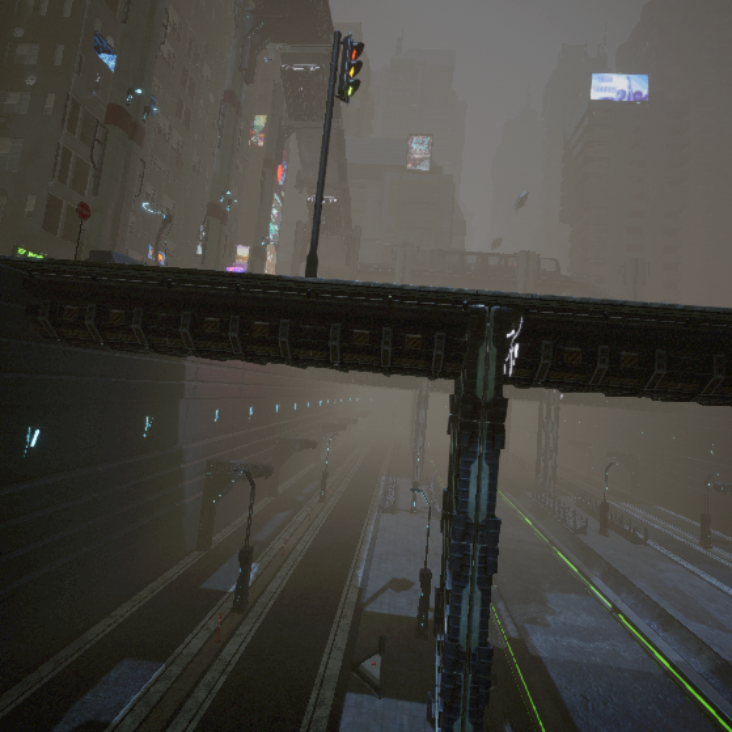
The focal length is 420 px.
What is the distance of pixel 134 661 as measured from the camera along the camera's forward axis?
14496mm

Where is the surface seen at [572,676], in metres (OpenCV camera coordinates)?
(8.38, 12.45, 17.42)

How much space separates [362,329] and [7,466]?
10617mm

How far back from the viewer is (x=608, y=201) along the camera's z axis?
69.2 meters

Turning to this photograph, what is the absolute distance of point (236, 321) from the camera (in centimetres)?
1098

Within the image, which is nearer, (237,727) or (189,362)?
(237,727)

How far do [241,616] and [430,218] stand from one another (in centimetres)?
6607

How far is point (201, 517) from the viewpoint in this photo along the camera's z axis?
23.6 m

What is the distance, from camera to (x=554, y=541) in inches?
1255

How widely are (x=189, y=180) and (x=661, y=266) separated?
71912 millimetres

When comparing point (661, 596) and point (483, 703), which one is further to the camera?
point (661, 596)

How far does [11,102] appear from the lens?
23217mm

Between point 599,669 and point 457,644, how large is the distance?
12.2m

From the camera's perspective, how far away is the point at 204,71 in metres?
39.6

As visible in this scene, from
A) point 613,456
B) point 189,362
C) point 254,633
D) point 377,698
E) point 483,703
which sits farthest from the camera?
point 613,456

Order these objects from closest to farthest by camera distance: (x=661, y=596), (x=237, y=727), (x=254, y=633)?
(x=237, y=727) → (x=254, y=633) → (x=661, y=596)

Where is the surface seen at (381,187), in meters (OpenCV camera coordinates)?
(2.88, -32.20, 73.56)

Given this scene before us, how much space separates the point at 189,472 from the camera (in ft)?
72.0

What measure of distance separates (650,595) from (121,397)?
27968mm

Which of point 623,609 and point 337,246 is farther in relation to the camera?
point 337,246

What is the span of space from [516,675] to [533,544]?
1785cm

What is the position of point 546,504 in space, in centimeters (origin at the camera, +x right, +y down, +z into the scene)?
(1717, 1299, 4009)

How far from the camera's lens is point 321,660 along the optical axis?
1535 cm
